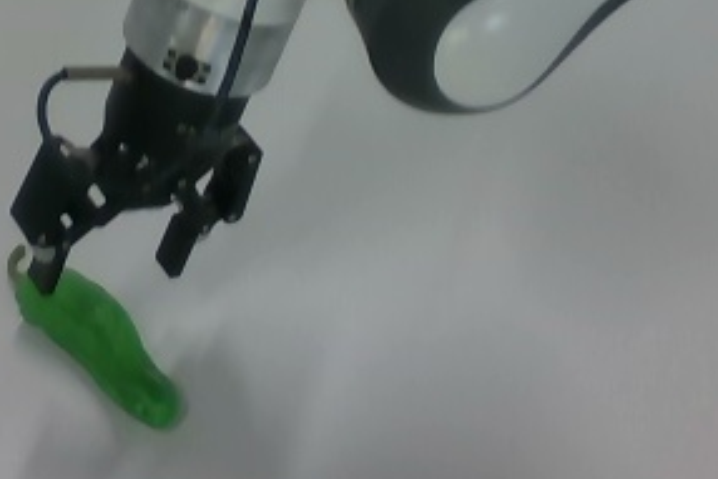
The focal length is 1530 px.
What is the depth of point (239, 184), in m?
0.91
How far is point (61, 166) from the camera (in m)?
0.83
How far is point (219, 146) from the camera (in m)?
0.84
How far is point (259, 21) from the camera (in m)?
0.78
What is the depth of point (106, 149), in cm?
84.9
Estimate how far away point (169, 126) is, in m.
0.82
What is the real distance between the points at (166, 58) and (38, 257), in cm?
15.8
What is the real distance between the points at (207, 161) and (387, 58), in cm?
14.9
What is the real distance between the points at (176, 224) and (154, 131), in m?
0.13
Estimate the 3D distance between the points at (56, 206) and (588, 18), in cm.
30.3
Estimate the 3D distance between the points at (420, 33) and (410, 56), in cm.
1.4
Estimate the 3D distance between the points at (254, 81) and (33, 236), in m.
0.15
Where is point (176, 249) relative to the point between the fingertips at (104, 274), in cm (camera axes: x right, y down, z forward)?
4.4, -1.4, 1.1
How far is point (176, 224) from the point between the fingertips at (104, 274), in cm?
5.4
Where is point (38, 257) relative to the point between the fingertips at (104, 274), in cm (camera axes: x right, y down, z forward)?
-3.6, -1.8, -4.7
